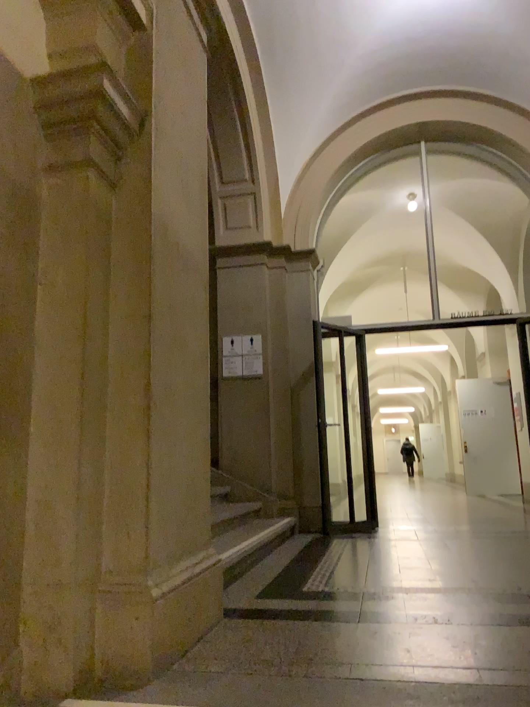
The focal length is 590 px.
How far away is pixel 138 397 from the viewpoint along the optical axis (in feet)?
6.70

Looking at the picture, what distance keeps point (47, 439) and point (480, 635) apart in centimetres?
172

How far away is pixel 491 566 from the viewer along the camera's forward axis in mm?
3369

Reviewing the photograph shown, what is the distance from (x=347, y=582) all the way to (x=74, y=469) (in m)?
1.85

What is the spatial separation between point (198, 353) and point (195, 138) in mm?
1040

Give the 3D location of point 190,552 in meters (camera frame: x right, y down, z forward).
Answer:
(-0.29, 0.83, 2.36)

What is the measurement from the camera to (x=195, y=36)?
293 cm

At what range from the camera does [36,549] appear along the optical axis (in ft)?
5.86

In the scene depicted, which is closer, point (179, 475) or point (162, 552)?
point (162, 552)

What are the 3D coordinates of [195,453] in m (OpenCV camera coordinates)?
(-0.29, 0.46, 2.52)

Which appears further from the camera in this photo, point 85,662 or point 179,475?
point 179,475

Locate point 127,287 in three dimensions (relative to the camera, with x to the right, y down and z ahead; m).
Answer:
(-0.50, -0.21, 2.13)

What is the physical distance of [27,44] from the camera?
2109 mm

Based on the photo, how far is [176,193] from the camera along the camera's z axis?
2648 mm

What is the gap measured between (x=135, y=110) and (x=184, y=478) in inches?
57.0

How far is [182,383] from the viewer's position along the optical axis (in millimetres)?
2449

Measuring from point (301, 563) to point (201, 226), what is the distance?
2176 mm

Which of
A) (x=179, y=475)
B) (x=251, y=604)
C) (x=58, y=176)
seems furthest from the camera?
(x=251, y=604)

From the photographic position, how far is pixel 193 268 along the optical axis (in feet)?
8.84

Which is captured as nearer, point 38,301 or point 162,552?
point 38,301

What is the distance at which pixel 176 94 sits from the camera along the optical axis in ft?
8.84

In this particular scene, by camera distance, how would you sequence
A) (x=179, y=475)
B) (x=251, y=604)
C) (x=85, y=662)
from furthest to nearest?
(x=251, y=604) → (x=179, y=475) → (x=85, y=662)

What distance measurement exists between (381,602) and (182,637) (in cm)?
104
